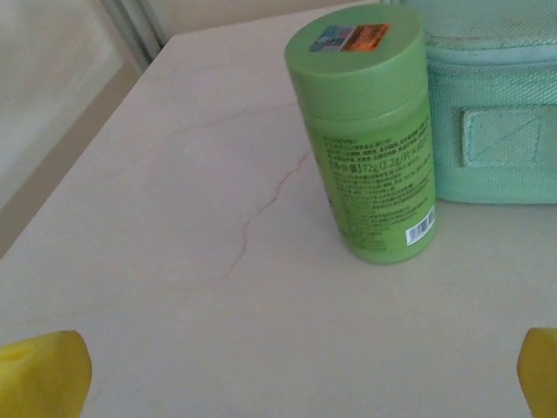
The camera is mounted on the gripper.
Q: Up or down, going by the wrist camera, to point the end effector at the green bottle?
A: up
Q: Please report the left/right offset of the zip case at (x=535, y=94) from the gripper. Round it. Write numbers in words.
A: nine centimetres to the right
Q: do i go right to grab the green bottle?
A: yes
